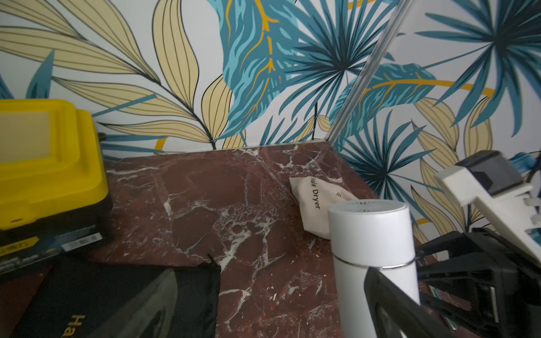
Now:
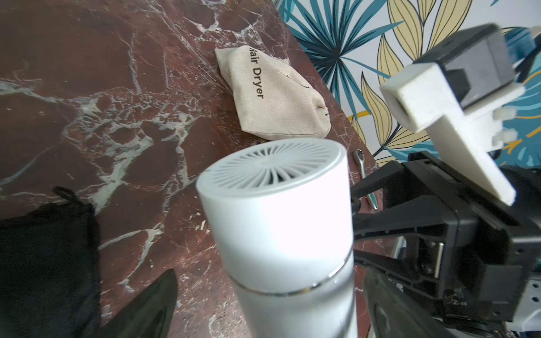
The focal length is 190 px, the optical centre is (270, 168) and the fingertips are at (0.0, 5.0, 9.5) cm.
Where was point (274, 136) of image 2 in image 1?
[327, 235]
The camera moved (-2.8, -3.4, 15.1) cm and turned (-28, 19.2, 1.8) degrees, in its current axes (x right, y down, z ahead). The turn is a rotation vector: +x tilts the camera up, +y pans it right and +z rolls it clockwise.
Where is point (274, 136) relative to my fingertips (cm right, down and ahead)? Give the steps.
Same point in image 1: (327, 235)
Lens distortion: small, but non-square pixels can throw off triangulation
Depth ≈ 29.8 cm
Right of the camera ≈ 0.6 cm
Down from the camera ≈ -4.6 cm
From the fingertips = (right, down, depth) - fingertips = (0.6, -4.6, 29.8) - (0.0, 5.0, 9.5) = (0.6, -9.6, 20.3) cm
If I closed now, would that point be between the fingertips? no
